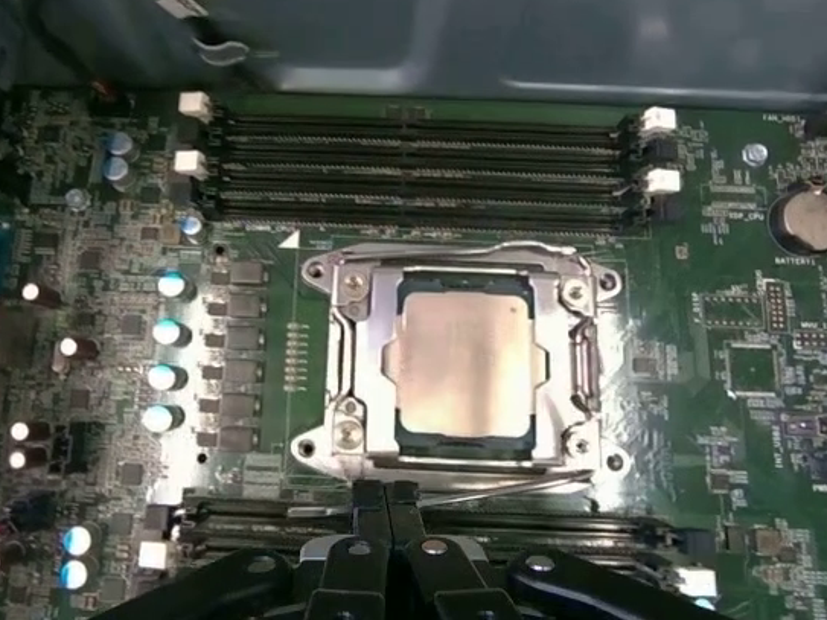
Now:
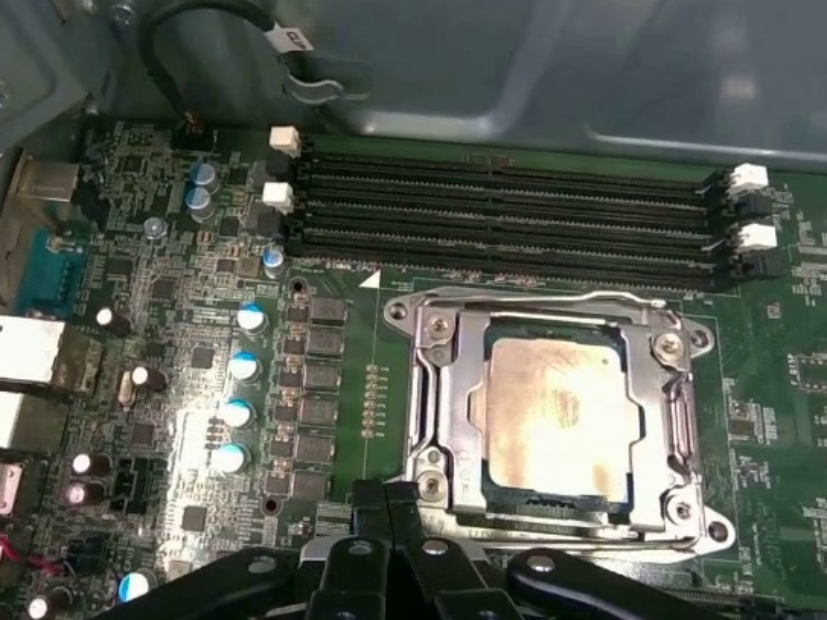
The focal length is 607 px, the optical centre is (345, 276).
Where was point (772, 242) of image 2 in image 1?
[676, 187]
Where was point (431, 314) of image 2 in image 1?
[346, 272]
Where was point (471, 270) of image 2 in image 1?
[387, 225]
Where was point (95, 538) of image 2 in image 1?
[41, 497]
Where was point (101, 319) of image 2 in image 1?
[27, 294]
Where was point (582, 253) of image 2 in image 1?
[497, 203]
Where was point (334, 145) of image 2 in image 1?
[250, 105]
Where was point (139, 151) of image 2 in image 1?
[57, 121]
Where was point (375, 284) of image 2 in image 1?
[294, 244]
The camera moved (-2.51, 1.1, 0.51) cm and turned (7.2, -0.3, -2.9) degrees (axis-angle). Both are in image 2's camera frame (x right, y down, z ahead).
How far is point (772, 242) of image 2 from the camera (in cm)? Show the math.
Same point in image 1: (676, 187)
Lens distortion: small
Without the rotation = (676, 187) rotated by (-7.2, 0.3, 2.9) degrees = (679, 281)
Parallax in x = 679 - 772 = -93 px
Pixels from centre = 679 - 345 = 334 px
Depth = (focal length × move right - pixels from centre × move ahead) / parallax = (607 × (-2.51) - 334 × 0.51) / (-93) = (-1523.57 - 170.34) / (-93) = -1693.91 / (-93) = 18.2 cm
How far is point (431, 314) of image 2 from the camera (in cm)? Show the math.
Same point in image 1: (346, 272)
Lens distortion: small
Without the rotation = (346, 272) rotated by (-7.2, 0.3, 2.9) degrees = (347, 349)
Parallax in x = 347 - 431 = -84 px
Pixels from centre = 347 - 345 = 2 px
Depth = (focal length × move right - pixels from centre × move ahead) / parallax = (607 × (-2.51) - 2 × 0.51) / (-84) = (-1523.57 - 1.02) / (-84) = -1524.59 / (-84) = 18.1 cm
